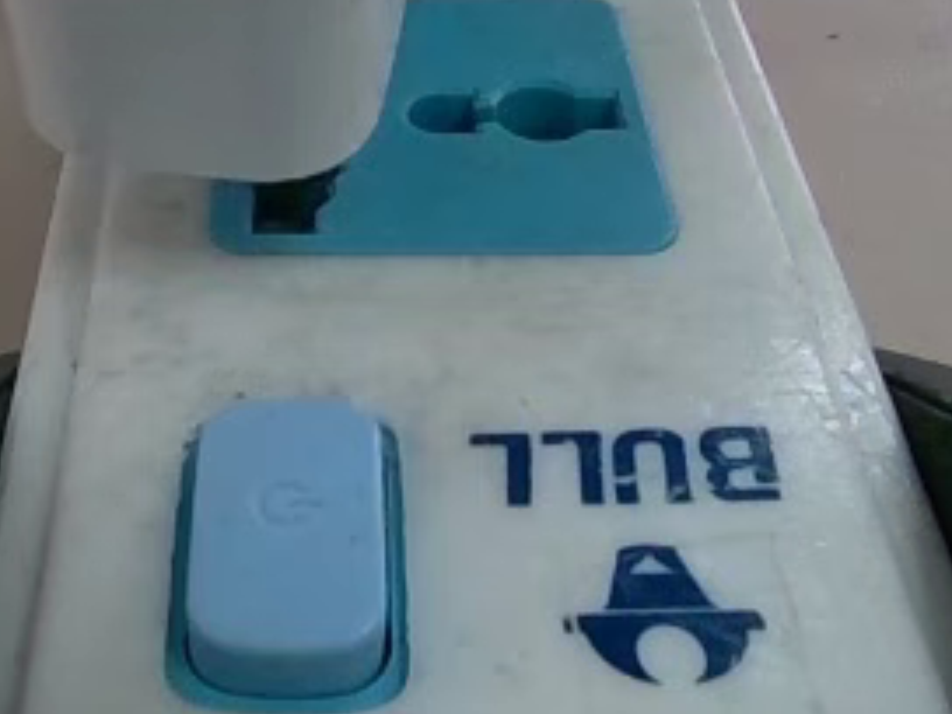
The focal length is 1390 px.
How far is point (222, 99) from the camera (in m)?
0.083
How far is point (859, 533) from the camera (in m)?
0.078
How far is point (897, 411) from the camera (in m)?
0.087
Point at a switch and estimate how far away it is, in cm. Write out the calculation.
Location: (288, 537)
Edge pixels: (182, 545), (392, 552)
Apparent span = √((392 - 182)² + (552 - 545)²) = 210 px
Physical span ≈ 1.1 cm
Depth = focal length · physical span / apparent span = 1390 · 1.1 / 210 = 7.3 cm
